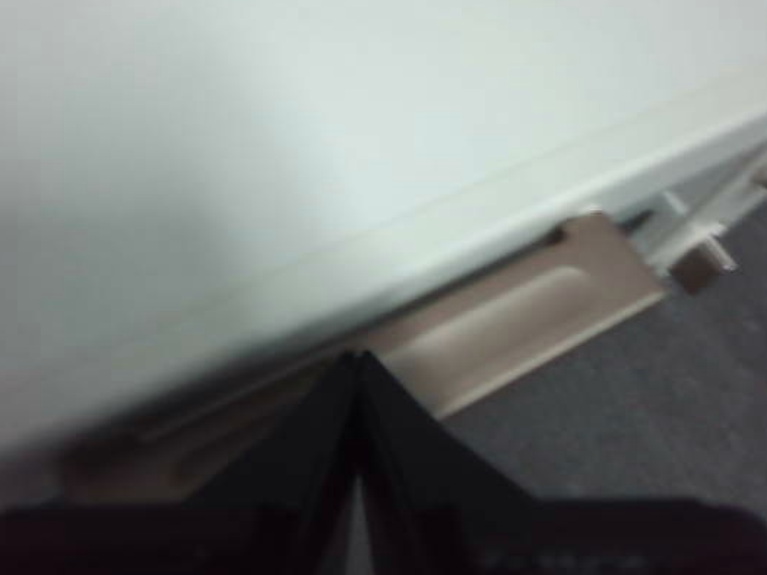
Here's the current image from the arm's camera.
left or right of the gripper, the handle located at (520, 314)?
right
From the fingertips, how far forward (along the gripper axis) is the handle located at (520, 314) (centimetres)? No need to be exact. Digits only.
3
